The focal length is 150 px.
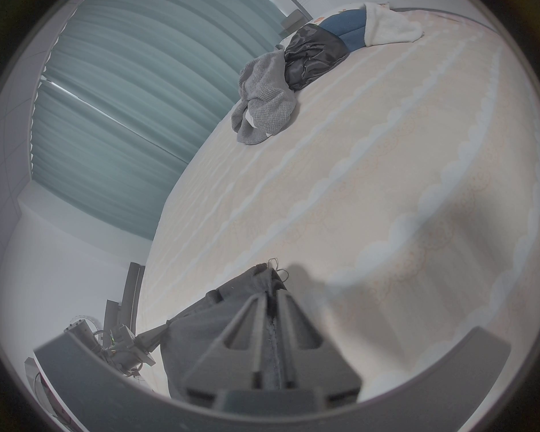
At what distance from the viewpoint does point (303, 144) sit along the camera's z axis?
17.9 cm

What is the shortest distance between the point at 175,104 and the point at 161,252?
1294 mm

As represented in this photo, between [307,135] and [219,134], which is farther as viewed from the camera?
[219,134]

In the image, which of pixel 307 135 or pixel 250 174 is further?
pixel 250 174

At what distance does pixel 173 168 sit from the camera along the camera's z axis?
1422mm

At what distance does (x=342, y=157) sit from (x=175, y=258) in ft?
1.401

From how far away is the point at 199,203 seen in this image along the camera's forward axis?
1.238 feet

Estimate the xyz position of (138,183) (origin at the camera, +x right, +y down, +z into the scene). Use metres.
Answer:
(-1.566, -0.393, 1.388)

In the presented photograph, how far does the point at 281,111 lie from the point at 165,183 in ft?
5.971

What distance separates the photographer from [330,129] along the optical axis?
0.514 feet

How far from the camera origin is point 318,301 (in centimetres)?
9.6

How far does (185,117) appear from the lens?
1.105 m

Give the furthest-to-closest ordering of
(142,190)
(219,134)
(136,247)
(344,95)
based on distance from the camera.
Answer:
(136,247)
(142,190)
(219,134)
(344,95)

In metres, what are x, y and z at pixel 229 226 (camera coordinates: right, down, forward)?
(-0.062, 0.015, 0.220)

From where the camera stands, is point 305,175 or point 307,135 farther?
point 307,135

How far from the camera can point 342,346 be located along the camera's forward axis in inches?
2.81

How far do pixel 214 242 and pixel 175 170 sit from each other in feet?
5.381

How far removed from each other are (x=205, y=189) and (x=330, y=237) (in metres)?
0.372

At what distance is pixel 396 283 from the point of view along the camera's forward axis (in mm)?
68

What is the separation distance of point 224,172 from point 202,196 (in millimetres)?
102

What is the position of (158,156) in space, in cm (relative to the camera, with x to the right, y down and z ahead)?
(-117.3, -63.1, 126.7)

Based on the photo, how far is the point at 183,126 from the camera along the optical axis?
1.157 metres

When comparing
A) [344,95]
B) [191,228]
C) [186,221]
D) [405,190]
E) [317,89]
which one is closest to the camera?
[405,190]
